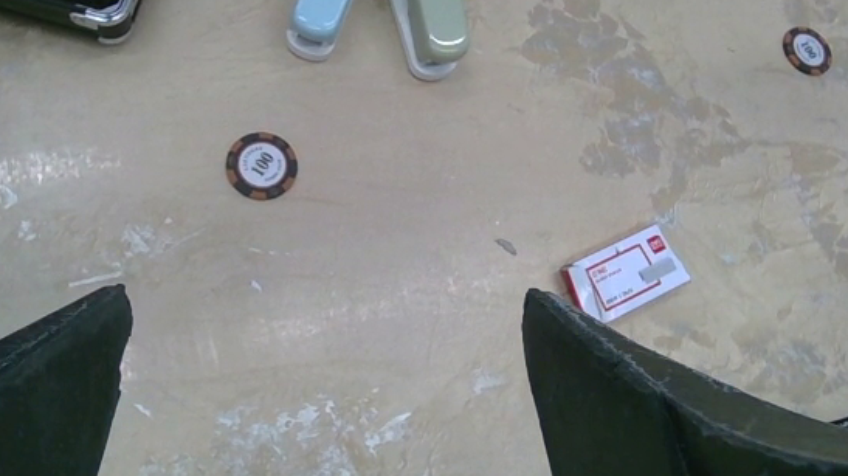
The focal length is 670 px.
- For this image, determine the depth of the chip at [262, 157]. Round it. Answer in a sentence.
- The chip at [262, 157] sits about 38 centimeters away.
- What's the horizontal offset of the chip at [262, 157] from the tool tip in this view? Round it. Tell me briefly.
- Approximately 5 centimeters left.
